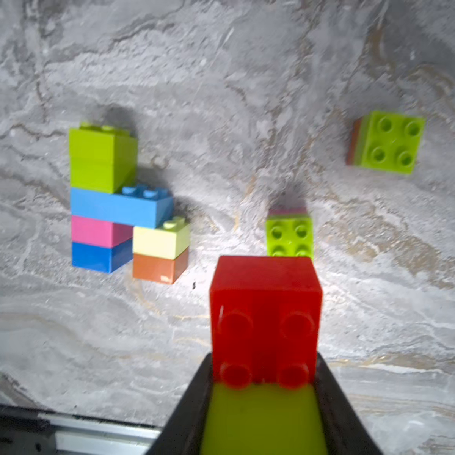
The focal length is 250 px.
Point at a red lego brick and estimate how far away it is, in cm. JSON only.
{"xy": [265, 291], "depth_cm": 7.0}
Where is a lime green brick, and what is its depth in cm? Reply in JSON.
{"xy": [265, 419], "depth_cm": 6.6}
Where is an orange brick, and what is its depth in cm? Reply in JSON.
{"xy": [153, 269], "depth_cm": 18.9}
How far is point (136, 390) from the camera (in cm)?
24.7
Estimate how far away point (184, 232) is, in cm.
19.8
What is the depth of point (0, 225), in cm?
22.2
